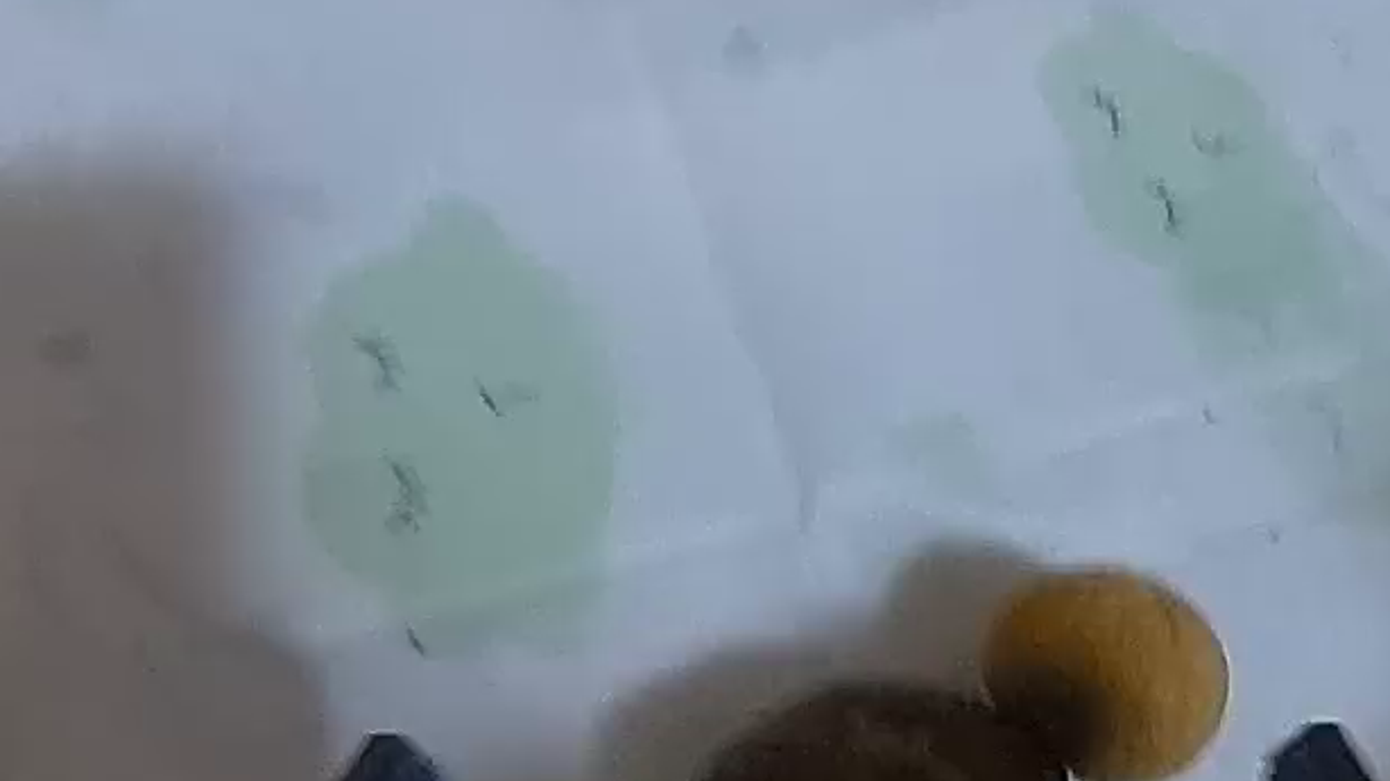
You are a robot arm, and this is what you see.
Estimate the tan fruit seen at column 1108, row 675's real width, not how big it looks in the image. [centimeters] That'd be about 2.8 cm.
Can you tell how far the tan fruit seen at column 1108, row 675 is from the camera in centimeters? About 14.5 cm.
